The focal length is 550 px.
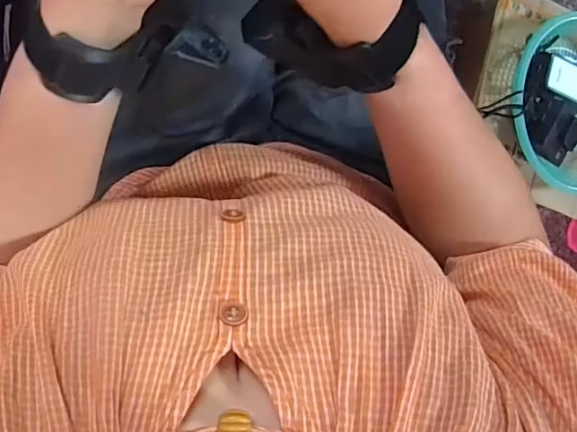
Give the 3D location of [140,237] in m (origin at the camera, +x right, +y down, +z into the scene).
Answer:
(-0.079, 0.012, 0.288)

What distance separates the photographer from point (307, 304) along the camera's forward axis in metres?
0.259

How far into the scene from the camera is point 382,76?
27.4 cm

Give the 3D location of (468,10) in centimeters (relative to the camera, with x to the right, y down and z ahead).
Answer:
(31.4, -31.2, 82.6)

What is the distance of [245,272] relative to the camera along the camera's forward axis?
10.50 inches

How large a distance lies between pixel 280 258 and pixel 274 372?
65 mm

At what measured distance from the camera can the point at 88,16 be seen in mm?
228

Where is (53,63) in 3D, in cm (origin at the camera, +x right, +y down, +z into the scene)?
(-10.9, -7.3, 23.7)

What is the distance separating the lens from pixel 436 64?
0.934 feet

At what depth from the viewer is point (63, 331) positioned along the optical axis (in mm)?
231

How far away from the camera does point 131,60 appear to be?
0.259 metres

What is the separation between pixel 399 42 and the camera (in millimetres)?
262

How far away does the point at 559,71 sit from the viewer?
71.4 centimetres
